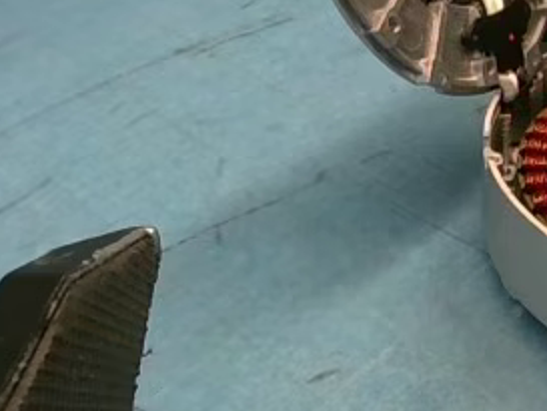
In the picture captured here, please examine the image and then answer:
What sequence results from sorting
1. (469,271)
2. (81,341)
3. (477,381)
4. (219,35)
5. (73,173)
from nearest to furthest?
1. (81,341)
2. (477,381)
3. (469,271)
4. (73,173)
5. (219,35)

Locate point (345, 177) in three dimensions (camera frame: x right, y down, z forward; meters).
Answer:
(0.020, -0.008, 0.215)

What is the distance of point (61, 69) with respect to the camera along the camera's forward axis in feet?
0.924

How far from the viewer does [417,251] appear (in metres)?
0.190

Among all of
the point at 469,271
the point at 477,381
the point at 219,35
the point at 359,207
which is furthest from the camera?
the point at 219,35

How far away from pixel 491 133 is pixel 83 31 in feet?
0.608

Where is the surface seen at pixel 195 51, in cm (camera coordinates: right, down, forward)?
(-2.7, -5.4, 28.0)

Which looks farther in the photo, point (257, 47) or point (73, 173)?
point (257, 47)

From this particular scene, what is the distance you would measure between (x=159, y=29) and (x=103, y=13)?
30 mm

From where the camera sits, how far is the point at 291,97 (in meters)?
0.249

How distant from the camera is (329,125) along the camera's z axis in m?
0.234

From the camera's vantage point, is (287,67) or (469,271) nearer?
(469,271)

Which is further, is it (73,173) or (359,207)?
(73,173)

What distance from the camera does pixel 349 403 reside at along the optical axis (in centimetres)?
15.9

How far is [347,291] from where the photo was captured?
0.600 ft

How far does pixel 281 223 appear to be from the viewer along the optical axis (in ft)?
0.669

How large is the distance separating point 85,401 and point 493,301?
0.375 ft

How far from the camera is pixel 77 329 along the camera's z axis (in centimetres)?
8.2

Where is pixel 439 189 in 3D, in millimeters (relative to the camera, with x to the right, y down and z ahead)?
(44, -4, 206)

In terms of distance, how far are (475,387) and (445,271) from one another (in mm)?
33

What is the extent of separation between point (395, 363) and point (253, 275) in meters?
0.043

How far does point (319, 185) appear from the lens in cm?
21.4

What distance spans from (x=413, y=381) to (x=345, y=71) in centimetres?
12.5
